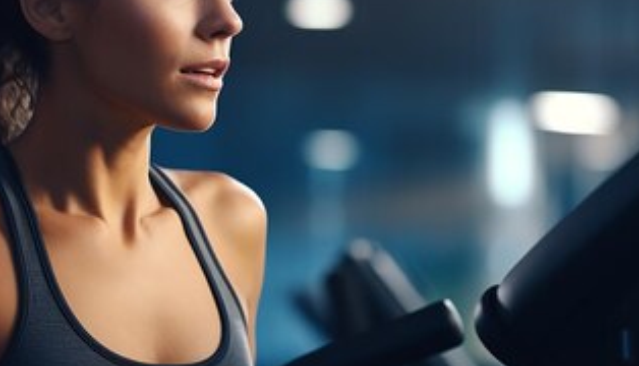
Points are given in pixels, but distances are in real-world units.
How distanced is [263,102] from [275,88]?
7 cm

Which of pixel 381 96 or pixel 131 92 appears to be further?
pixel 381 96

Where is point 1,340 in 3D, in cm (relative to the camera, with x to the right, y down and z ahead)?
(-24, 12, 105)

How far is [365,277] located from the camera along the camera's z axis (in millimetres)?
2812

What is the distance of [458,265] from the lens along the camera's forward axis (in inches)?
212

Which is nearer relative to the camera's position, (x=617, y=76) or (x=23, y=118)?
(x=23, y=118)

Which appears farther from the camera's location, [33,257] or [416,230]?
[416,230]

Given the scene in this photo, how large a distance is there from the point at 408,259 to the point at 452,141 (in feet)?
1.63

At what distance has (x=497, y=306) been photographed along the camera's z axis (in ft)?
2.52

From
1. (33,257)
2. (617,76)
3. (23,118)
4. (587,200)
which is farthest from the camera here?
(617,76)

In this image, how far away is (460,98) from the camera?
5.40 m

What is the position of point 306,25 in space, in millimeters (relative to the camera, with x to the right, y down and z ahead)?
(-51, -611, 5515)

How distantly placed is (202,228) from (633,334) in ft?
2.01

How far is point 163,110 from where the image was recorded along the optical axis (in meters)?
1.13

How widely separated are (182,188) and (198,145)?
4.07 m

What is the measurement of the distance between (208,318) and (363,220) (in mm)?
4431

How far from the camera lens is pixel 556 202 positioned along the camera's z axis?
515 cm

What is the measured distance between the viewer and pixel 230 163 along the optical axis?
17.9 feet

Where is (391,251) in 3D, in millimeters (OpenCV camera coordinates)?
(281, 266, 5615)

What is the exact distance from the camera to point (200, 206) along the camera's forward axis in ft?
4.40

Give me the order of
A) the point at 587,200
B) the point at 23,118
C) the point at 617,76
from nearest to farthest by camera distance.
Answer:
the point at 587,200, the point at 23,118, the point at 617,76

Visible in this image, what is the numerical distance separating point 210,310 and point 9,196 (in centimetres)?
20

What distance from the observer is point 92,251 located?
1.15 meters
